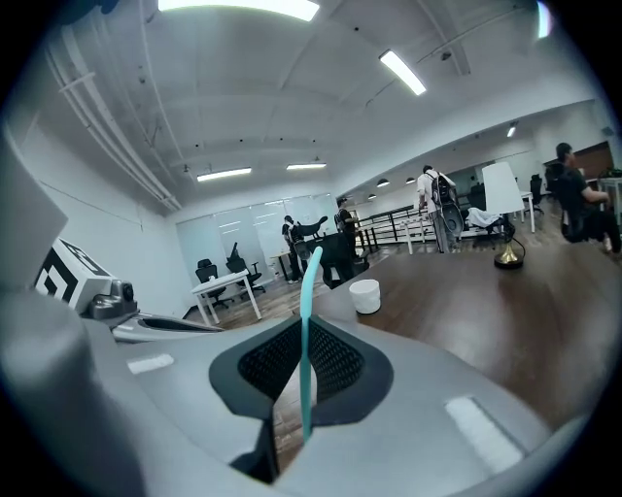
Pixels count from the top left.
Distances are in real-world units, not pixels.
> Please determine how far apart pixel (220, 164) and pixel (379, 149) are. Tell me briefly.
Somewhere around 4.3 m.
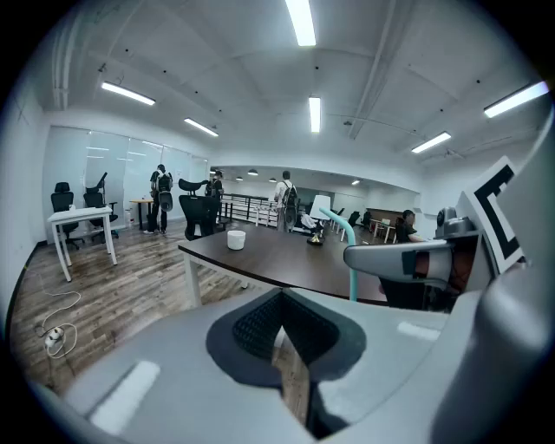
> Please determine how far apart the straw at (353, 283) and the cup at (236, 240) are. Tell me briefly.
Somewhere around 0.6 m.
